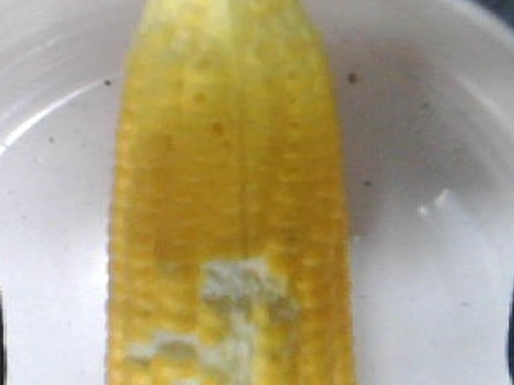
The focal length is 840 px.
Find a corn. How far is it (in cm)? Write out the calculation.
Position in the image: (231, 348)
Endpoints: (114, 193), (343, 193)
Span in pixels = 343 - 114 = 229 px
Real span: about 4.2 cm
Depth = focal length * real span / span in pixels = 840 * 4.2 / 229 = 15.4 cm
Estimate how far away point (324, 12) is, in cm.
17.7
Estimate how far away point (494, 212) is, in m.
0.186
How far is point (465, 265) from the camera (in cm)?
19.1
